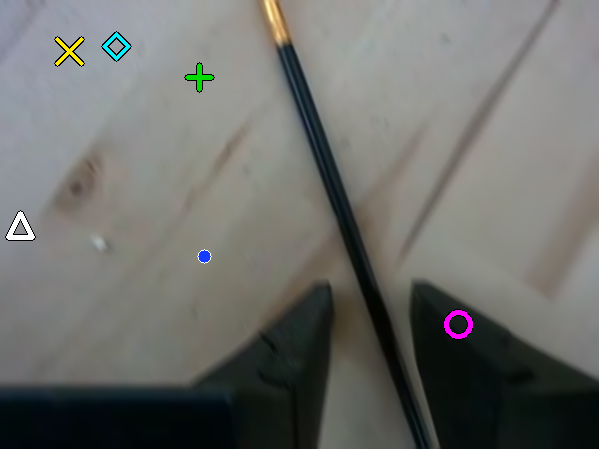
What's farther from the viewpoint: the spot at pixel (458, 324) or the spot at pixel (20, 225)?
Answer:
the spot at pixel (20, 225)
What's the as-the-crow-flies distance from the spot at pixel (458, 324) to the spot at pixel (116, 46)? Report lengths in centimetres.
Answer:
10.6 cm
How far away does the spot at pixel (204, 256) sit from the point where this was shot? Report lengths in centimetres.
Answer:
10.1 cm
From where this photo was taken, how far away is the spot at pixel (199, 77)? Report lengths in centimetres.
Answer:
10.4 cm
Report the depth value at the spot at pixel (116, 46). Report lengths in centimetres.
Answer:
10.7 cm
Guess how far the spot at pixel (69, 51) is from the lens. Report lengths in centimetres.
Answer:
10.8 cm
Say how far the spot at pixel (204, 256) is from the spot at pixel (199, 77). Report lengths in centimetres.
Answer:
4.5 cm
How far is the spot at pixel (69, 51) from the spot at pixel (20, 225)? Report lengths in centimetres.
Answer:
4.5 cm
